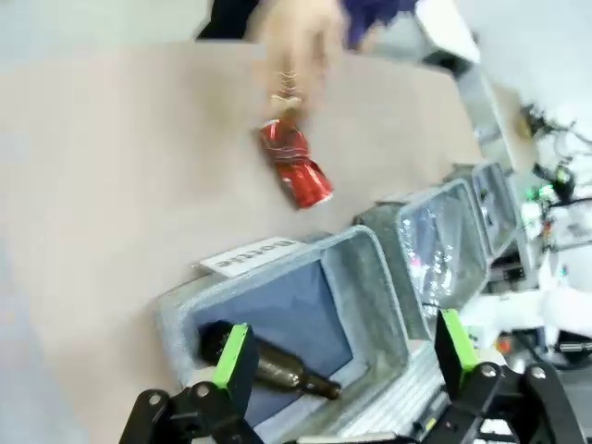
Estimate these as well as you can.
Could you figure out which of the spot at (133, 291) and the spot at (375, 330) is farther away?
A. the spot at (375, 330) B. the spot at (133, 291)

A

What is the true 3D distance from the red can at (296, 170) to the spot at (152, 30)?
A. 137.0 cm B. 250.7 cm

A

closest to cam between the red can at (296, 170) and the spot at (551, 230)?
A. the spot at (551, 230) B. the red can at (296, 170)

B

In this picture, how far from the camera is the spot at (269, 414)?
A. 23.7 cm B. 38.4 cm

B

